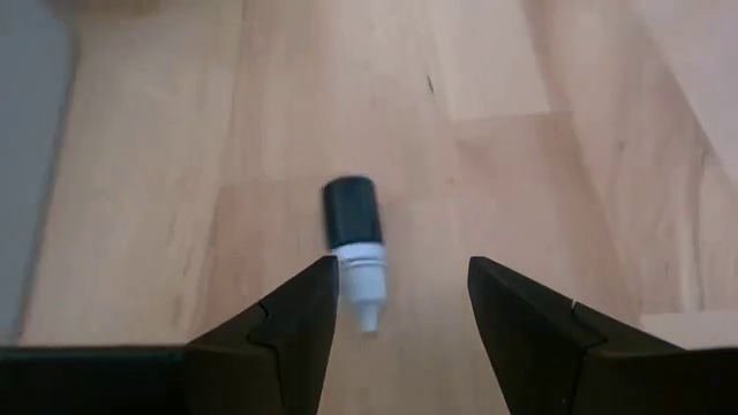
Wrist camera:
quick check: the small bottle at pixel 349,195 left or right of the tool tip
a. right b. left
b

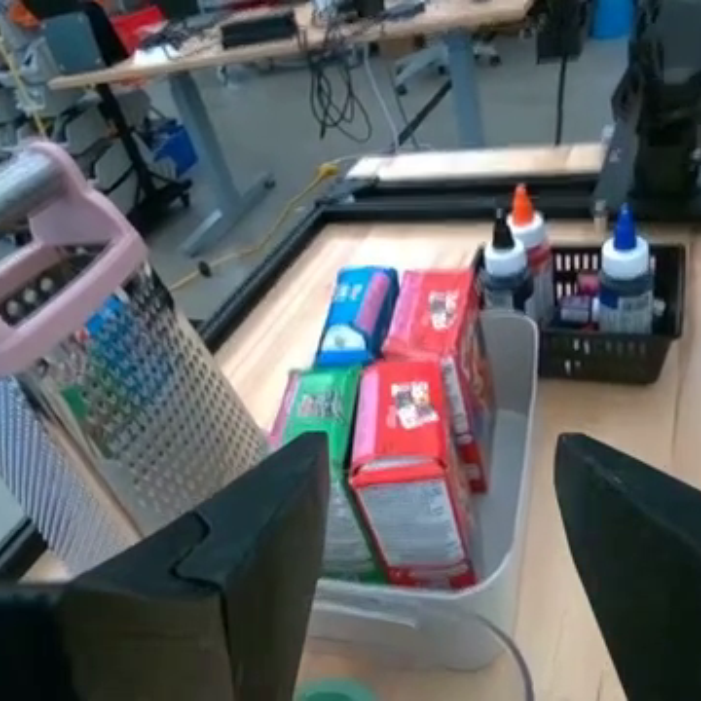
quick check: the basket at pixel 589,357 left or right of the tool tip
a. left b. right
b

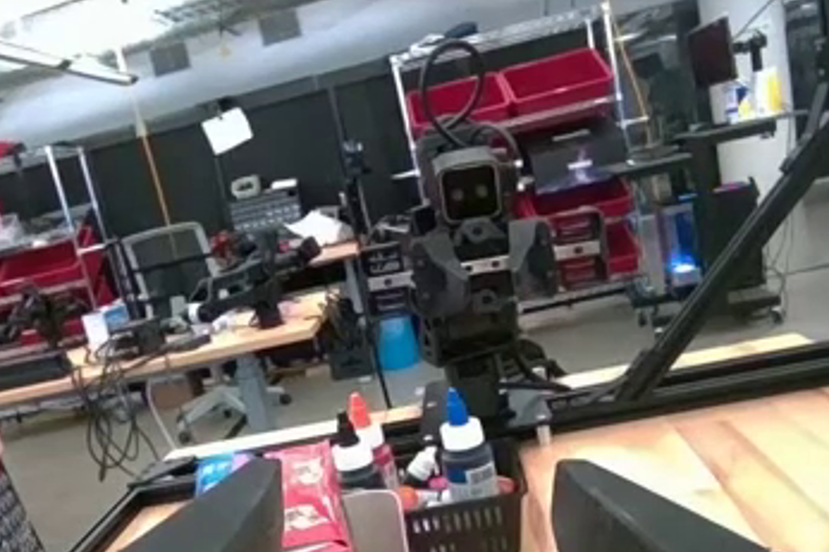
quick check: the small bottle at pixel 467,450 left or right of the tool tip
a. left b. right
b

